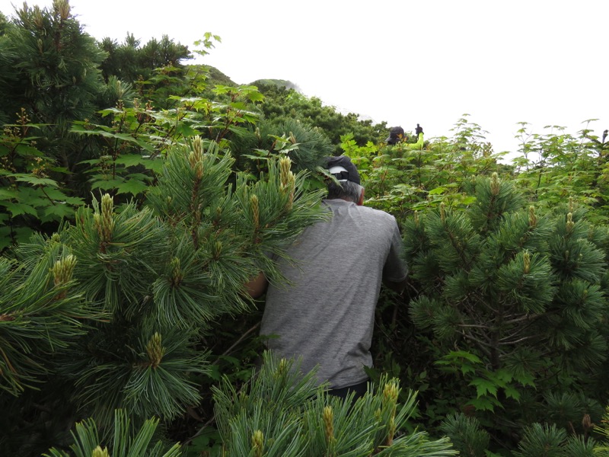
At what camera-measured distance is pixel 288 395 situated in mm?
1138

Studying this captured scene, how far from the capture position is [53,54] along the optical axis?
2.51m

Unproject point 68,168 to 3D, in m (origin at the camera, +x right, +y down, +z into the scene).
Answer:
(-1.70, -0.43, 2.93)

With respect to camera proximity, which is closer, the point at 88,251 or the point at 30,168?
the point at 88,251

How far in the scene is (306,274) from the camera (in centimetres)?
243

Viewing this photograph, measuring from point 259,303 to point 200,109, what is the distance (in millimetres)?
1694

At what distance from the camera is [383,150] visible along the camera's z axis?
4723mm

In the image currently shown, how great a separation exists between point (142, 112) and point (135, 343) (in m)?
1.85

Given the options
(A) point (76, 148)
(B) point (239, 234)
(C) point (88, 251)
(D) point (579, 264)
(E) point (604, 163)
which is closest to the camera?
(C) point (88, 251)

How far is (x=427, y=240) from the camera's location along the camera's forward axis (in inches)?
103

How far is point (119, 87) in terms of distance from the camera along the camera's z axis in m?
3.04

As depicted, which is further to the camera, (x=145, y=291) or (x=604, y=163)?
(x=604, y=163)

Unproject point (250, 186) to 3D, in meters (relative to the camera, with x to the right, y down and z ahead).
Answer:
(-0.19, -0.14, 1.39)

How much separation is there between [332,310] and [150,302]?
4.41ft

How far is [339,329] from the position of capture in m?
2.40

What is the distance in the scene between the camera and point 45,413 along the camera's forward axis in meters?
1.33

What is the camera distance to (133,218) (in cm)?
114

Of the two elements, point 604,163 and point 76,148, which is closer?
point 76,148

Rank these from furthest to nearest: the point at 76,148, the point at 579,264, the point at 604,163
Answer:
the point at 604,163 → the point at 76,148 → the point at 579,264

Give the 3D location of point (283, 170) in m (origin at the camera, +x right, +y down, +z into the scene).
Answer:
(-0.07, -0.19, 1.33)

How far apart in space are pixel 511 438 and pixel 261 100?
9.88ft

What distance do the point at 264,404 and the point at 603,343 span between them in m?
2.15

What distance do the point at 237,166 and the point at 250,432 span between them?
2.19 meters
